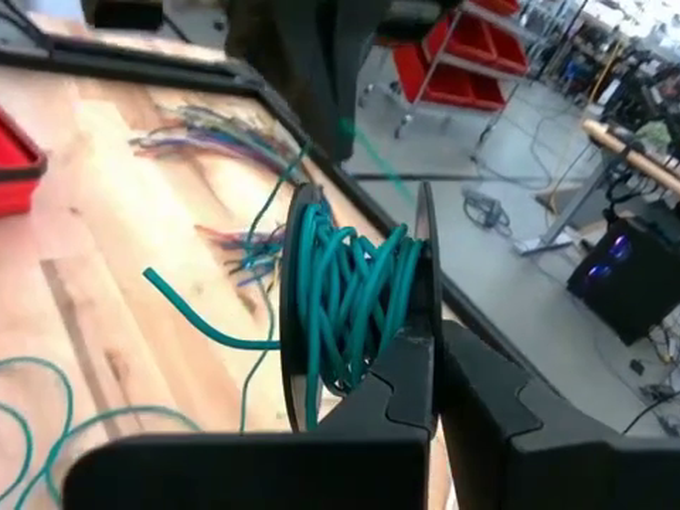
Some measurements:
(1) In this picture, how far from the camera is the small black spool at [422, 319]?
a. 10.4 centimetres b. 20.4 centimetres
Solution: a. 10.4 centimetres
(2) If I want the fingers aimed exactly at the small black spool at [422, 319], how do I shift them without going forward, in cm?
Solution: Left: 0.3 centimetres, up: 0.6 centimetres
